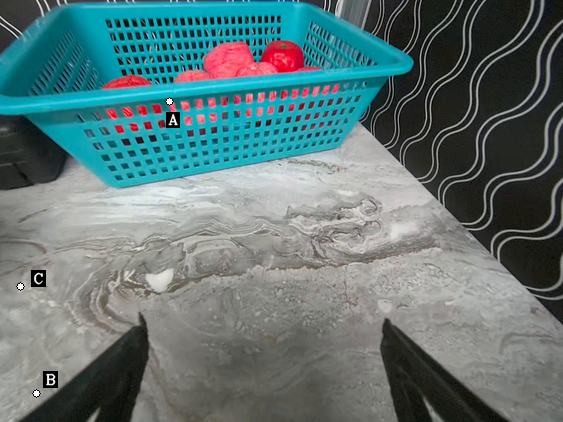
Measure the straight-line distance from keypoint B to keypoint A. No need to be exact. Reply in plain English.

Approximately 20 centimeters.

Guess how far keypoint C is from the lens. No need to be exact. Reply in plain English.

The camera is 16 centimeters from keypoint C.

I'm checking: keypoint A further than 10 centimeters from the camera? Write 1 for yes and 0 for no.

1

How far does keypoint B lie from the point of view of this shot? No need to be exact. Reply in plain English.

About 13 centimeters from the camera.

